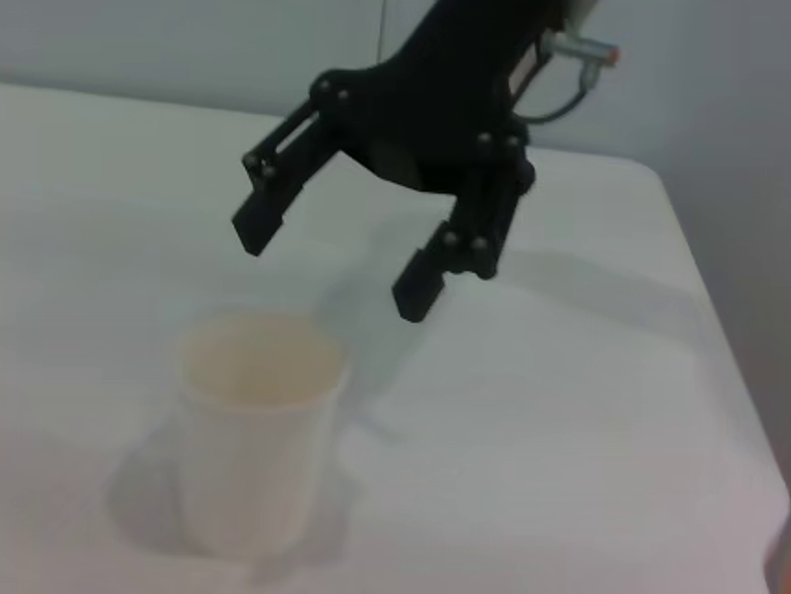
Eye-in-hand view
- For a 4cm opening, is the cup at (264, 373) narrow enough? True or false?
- False
